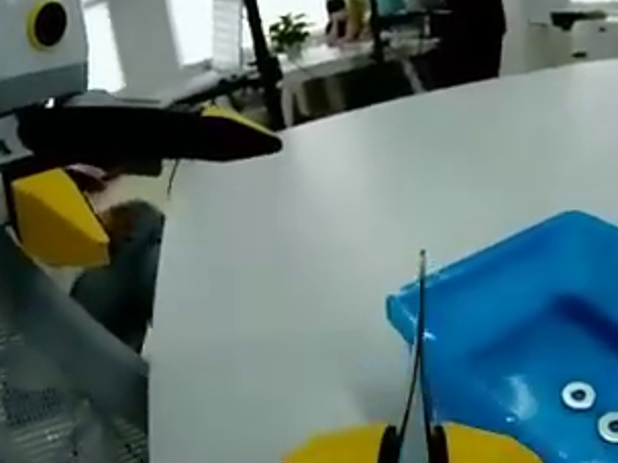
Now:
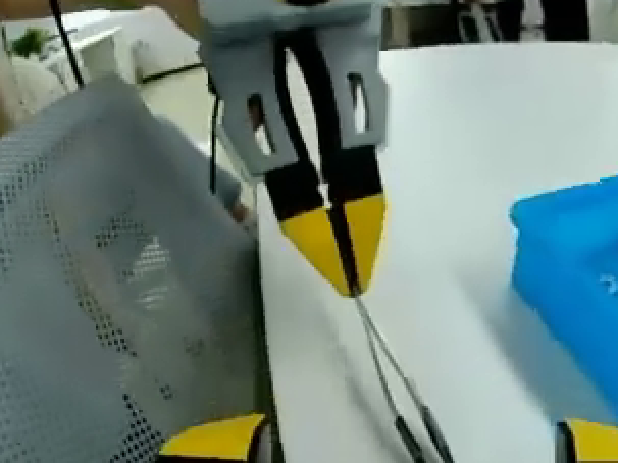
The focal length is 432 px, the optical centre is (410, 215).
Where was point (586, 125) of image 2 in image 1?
[510, 166]
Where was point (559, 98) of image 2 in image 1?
[480, 142]
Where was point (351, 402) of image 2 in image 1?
out of view
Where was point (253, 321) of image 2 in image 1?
[147, 458]
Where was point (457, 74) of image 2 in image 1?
[371, 138]
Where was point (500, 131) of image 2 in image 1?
[412, 194]
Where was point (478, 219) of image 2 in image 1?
[380, 309]
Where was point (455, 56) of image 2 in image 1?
[371, 118]
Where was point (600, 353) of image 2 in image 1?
out of view
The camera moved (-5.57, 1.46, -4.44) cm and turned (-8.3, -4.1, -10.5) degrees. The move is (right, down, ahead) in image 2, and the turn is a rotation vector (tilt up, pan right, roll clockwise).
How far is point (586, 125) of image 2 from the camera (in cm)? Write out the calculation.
Match in image 1: (510, 166)
Lens distortion: too large to triangulate
Depth ~ 45.5 cm
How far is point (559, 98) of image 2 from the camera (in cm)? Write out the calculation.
Match in image 1: (480, 142)
Lens distortion: too large to triangulate
Depth ~ 53.3 cm
